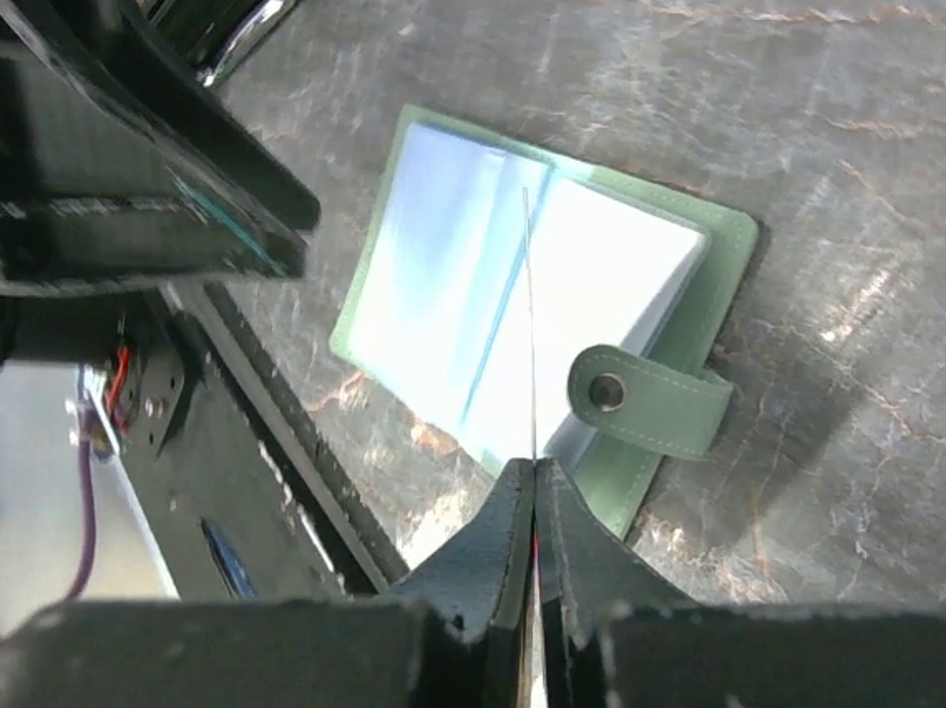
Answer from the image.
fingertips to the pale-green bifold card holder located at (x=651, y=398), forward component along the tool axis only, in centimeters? Looks like 3.0cm.
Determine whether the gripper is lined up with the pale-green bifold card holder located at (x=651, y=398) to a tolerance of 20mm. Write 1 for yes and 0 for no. 0
